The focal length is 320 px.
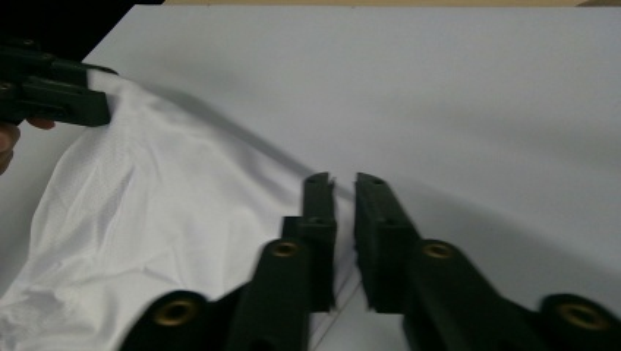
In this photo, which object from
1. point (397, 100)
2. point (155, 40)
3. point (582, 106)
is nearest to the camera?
point (582, 106)

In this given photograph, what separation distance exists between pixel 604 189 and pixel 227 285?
0.16 m

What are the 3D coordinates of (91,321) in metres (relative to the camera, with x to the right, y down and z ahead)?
(-0.120, 0.080, 0.173)

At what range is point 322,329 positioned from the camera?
12.8 cm

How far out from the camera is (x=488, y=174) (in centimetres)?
13.3

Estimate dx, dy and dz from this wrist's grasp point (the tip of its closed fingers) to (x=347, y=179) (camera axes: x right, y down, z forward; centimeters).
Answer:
(1.0, -0.5, 4.8)

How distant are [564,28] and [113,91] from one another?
26.0cm

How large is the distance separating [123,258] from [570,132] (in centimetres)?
23.5

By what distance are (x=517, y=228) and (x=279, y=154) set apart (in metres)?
0.12

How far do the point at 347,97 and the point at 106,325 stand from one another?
0.18 metres

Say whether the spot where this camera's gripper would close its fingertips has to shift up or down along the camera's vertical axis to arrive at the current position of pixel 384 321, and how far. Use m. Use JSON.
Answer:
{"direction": "down", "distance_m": 0.049}

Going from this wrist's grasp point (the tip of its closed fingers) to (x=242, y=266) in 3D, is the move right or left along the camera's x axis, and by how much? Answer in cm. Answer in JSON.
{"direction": "left", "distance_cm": 4.1}

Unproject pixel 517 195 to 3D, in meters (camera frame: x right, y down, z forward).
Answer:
(0.081, 0.008, 0.124)

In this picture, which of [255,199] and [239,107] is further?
[239,107]

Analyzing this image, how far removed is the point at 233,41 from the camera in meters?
0.29

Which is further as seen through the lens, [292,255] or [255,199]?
[255,199]

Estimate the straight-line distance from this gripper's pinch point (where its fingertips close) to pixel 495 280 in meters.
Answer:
0.07

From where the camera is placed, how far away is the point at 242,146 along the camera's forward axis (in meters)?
0.19

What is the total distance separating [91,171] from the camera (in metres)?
0.21

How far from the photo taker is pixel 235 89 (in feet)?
0.81

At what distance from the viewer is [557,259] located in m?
0.11

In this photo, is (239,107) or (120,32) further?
(120,32)

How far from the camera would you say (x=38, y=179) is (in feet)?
1.05

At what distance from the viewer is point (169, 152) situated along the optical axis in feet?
0.65

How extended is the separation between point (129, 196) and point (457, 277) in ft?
0.66

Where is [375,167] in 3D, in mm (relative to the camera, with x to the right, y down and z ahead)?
(32, -4, 158)

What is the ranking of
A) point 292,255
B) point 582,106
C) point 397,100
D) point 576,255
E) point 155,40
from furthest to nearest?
point 155,40, point 397,100, point 582,106, point 576,255, point 292,255
